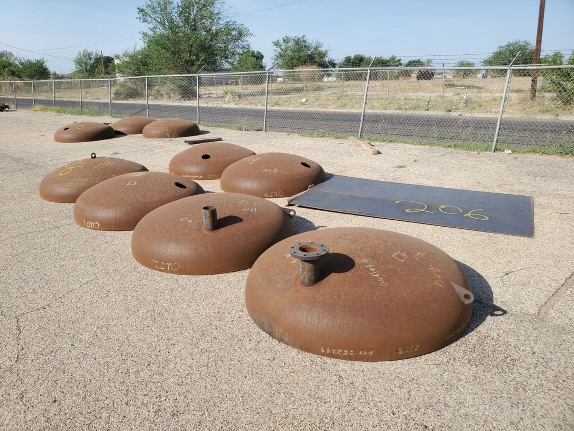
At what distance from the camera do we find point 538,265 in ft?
13.9

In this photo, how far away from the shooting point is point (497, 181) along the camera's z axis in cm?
755

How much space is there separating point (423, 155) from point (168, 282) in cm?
791

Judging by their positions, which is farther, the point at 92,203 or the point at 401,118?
the point at 401,118

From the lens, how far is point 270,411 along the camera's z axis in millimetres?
2371

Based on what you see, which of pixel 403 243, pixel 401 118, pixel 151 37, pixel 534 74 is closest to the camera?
pixel 403 243

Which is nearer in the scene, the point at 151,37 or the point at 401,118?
the point at 401,118

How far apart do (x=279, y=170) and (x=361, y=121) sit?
614 centimetres

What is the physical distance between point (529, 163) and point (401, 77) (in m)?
18.1

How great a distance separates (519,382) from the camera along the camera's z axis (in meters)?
2.59

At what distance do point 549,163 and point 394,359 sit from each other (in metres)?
8.31

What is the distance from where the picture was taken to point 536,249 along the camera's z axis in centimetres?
462

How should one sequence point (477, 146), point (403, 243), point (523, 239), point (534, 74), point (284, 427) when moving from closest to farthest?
point (284, 427) → point (403, 243) → point (523, 239) → point (477, 146) → point (534, 74)

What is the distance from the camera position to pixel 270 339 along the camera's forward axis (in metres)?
3.04

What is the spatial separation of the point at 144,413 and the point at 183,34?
40524 millimetres

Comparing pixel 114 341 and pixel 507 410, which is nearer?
pixel 507 410

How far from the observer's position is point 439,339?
283cm

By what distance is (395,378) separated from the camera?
8.58ft

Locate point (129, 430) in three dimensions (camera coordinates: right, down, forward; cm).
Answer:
(-90, 122, 224)

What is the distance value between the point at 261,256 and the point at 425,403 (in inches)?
68.1

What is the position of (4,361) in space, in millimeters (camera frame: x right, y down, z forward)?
(-2015, 1038, 2812)

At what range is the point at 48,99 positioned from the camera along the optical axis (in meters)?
40.1

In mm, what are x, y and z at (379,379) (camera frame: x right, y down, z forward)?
(614, 1081, 2613)
